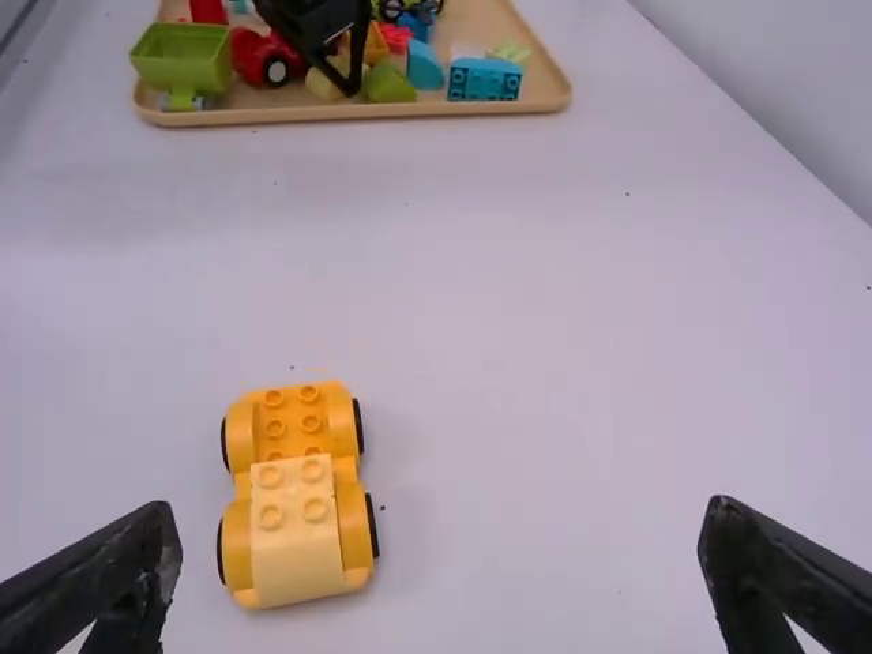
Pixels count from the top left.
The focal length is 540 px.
gripper-frame offset to the paler yellow block at (297, 541):
5.2cm left, then 8.1cm down, then 7.1cm forward
the black wheel at (371, 514) lateral position vs fingertips:
2.8cm left
TCP approach distance the black wheel at (371, 514):
9.2cm
